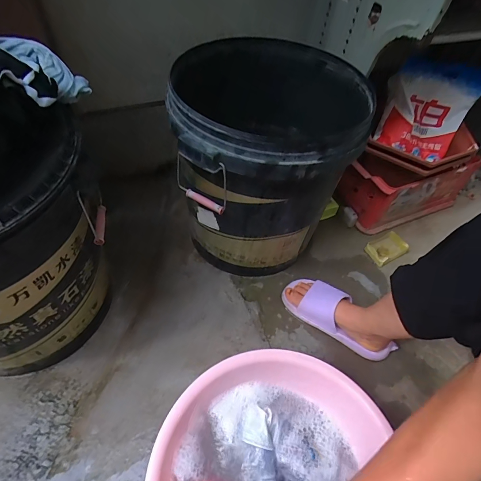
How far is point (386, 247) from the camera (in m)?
0.84
